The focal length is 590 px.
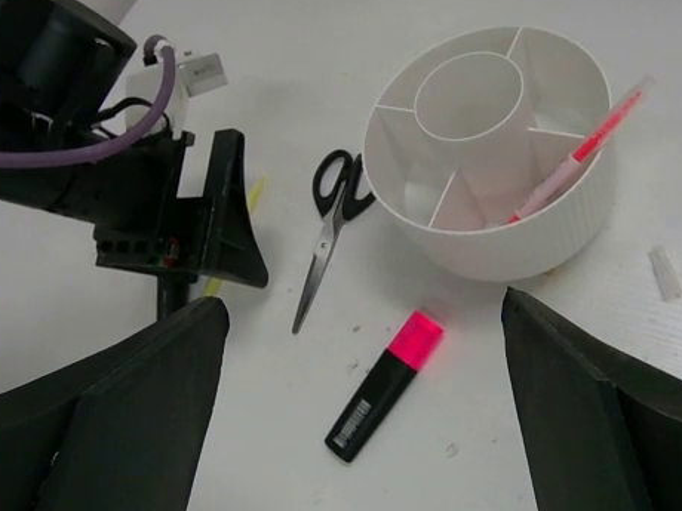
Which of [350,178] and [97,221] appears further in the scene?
[350,178]

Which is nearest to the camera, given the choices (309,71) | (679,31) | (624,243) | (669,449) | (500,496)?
(669,449)

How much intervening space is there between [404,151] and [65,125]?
201mm

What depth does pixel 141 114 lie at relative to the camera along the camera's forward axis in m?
0.380

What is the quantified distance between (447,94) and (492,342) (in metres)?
0.159

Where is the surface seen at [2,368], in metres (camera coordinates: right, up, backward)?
(-0.318, -0.105, -0.575)

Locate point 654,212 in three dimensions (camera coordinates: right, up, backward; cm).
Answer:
(20.0, 2.7, -35.8)

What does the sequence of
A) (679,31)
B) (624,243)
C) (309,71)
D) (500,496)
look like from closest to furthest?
(500,496)
(624,243)
(679,31)
(309,71)

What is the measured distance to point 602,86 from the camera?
0.310 m

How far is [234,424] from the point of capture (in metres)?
0.433

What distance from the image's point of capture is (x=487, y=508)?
333mm

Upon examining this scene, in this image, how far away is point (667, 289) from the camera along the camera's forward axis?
13.23 inches

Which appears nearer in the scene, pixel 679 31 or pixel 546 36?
pixel 546 36

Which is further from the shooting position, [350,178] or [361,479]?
[350,178]

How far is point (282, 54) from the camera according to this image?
594 mm

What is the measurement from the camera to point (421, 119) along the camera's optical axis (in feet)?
1.073

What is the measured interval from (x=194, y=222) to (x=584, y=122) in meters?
0.252

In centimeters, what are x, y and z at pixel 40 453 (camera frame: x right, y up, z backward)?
(-3.6, -2.4, -7.4)

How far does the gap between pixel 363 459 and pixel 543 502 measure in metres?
0.279

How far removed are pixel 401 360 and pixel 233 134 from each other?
0.187m

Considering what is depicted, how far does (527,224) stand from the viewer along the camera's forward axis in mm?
299

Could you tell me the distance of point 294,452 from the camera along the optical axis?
0.402 m

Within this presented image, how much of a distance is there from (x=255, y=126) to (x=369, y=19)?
152 mm
